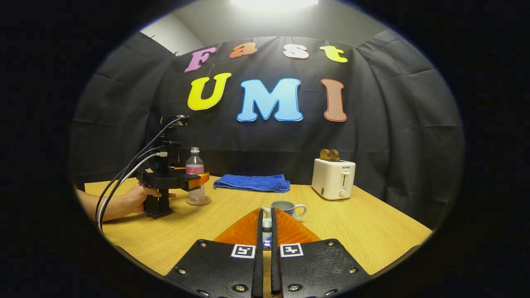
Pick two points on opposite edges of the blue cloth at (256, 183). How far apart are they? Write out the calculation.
Actual size: about 37.0 cm
Opposite edges: (213, 183), (290, 183)
Size in pixels = 290 - 213 = 77 px
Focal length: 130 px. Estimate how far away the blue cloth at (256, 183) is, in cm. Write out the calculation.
Depth = focal length * actual size / size in pixels = 130 * 37.0 / 77 = 62.5 cm
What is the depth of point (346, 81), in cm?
62.3
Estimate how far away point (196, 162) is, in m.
0.37
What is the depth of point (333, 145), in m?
0.66
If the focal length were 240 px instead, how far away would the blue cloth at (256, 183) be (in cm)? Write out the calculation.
Depth = focal length * actual size / size in pixels = 240 * 37.0 / 77 = 115.3 cm
